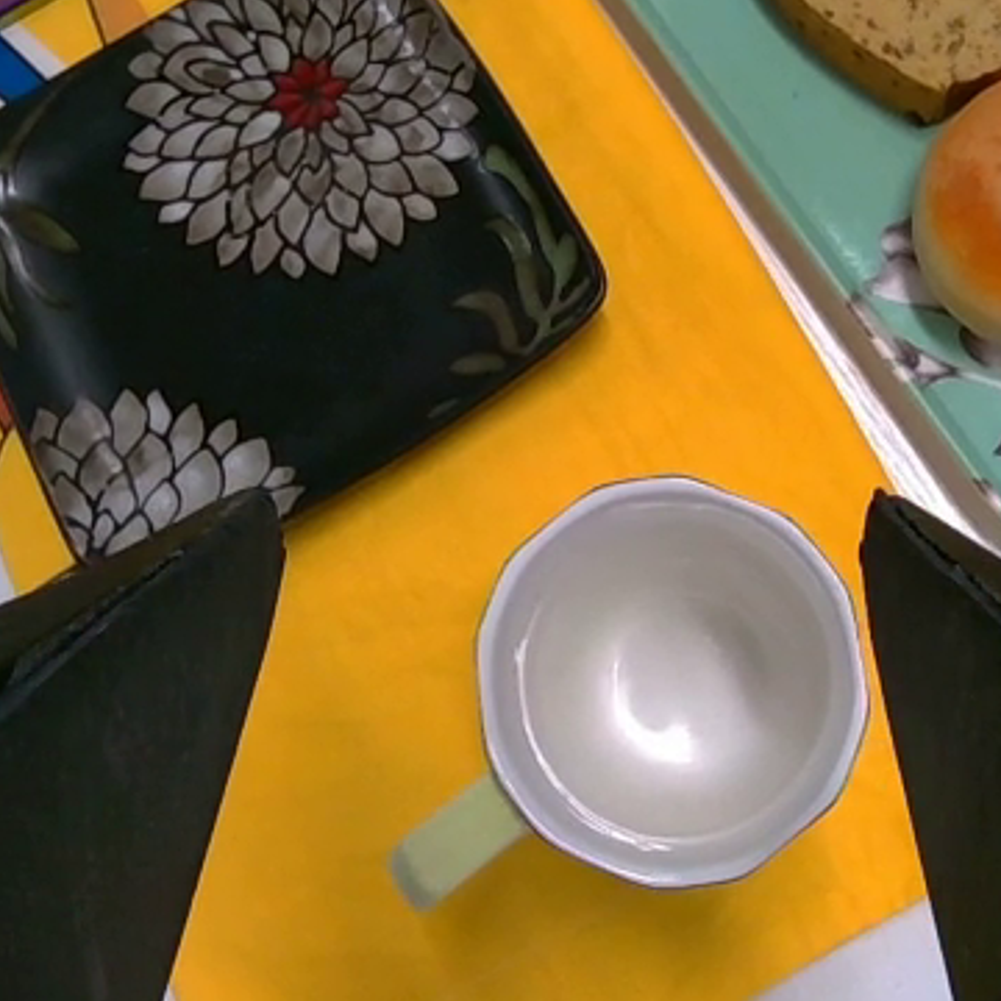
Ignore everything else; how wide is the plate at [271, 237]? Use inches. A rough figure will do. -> 8
